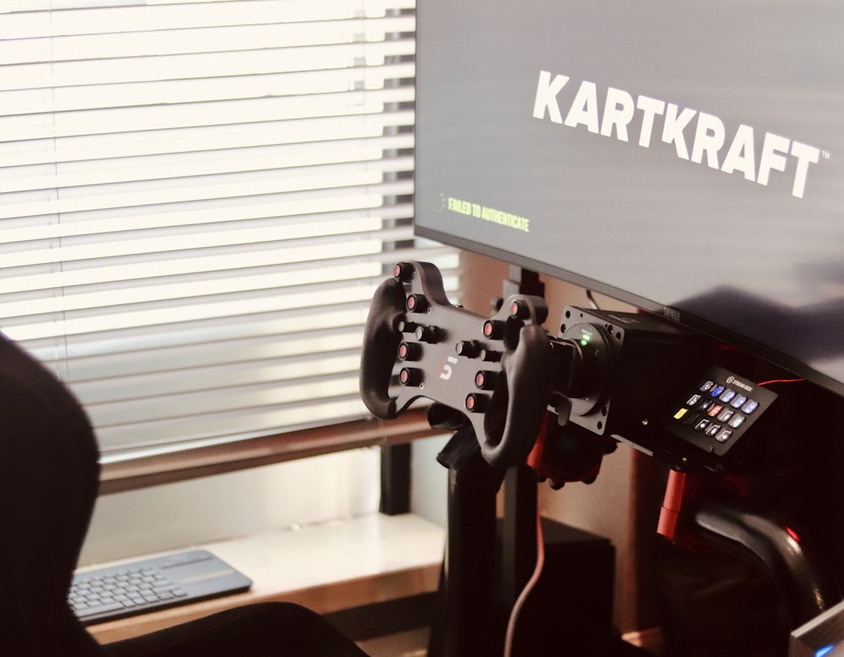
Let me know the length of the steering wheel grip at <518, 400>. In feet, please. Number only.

0.6

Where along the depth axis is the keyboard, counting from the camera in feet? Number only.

8.7

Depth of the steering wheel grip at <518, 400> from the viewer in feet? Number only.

6.4

